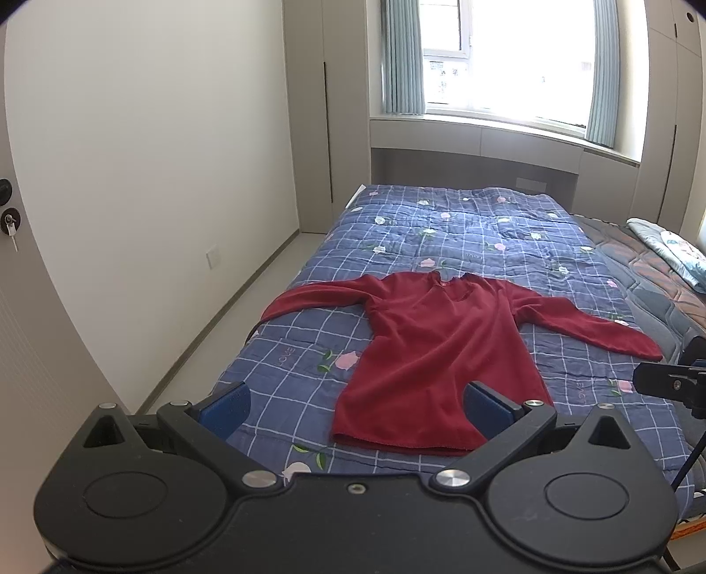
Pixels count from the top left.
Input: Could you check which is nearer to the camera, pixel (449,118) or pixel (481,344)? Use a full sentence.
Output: For pixel (449,118) versus pixel (481,344), closer to the camera is pixel (481,344).
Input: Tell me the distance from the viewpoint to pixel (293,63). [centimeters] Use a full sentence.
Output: The distance between the lens and pixel (293,63) is 167.8 centimetres.
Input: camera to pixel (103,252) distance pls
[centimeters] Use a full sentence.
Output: The camera sees pixel (103,252) at a depth of 89.3 centimetres.
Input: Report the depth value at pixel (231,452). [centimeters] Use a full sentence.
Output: Pixel (231,452) is at a depth of 6.9 centimetres.
